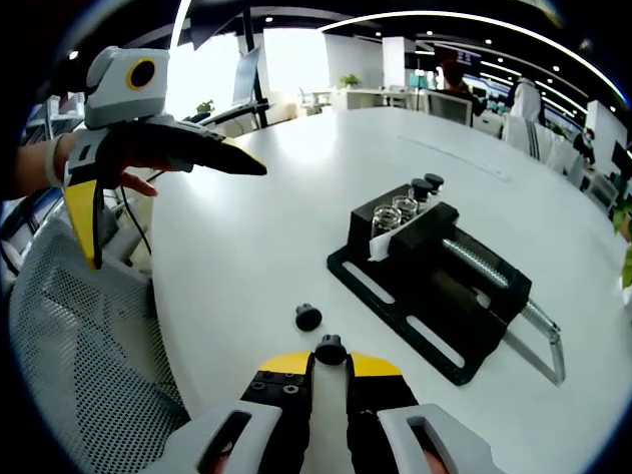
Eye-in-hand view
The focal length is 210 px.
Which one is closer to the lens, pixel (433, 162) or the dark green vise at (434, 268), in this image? dark green vise at (434, 268)
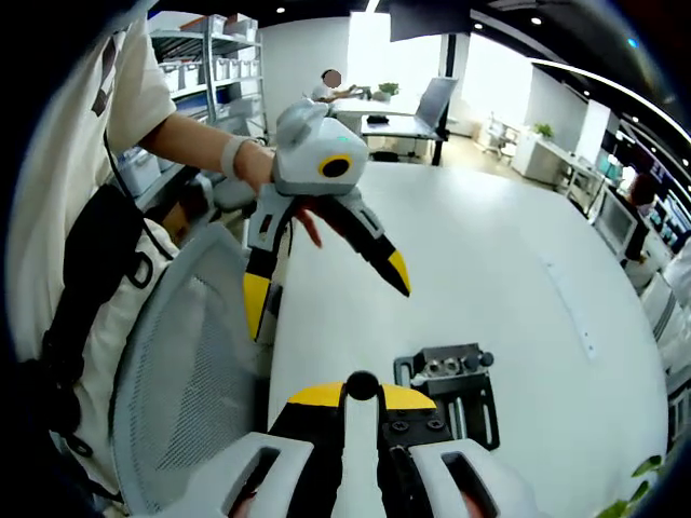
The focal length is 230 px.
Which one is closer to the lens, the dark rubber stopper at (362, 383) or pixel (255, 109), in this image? dark rubber stopper at (362, 383)
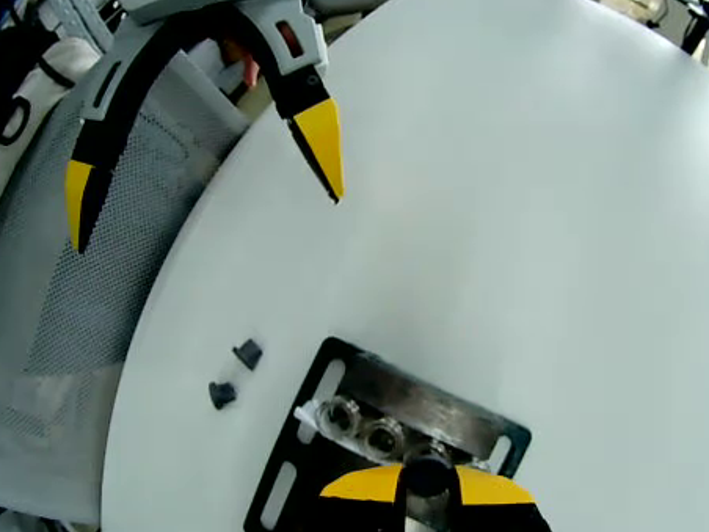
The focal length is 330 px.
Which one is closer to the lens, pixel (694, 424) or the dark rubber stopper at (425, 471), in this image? dark rubber stopper at (425, 471)
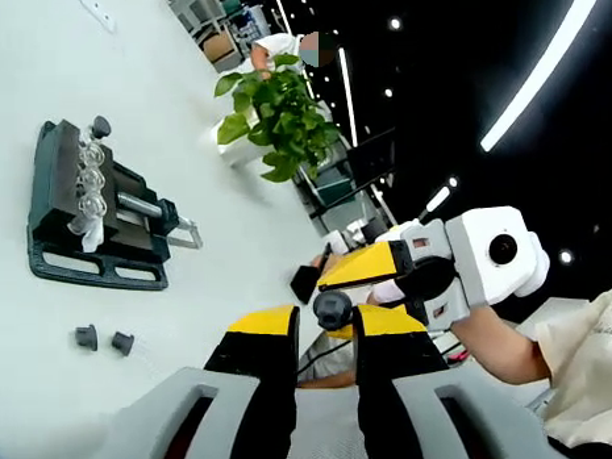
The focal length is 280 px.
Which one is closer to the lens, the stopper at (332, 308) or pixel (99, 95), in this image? stopper at (332, 308)
